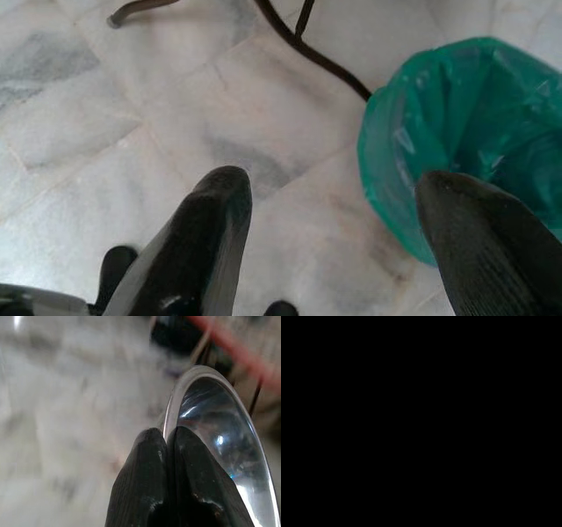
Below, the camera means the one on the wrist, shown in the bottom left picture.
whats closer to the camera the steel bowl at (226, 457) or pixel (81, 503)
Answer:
The steel bowl at (226, 457).
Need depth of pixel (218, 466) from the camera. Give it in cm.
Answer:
6.9 cm.
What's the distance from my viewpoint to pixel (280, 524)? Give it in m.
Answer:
0.180 m.
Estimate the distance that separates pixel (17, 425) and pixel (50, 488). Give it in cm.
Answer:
33.8 cm.
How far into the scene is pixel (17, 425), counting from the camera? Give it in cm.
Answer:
95.6 cm.
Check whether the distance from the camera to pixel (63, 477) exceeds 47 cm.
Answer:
Yep.
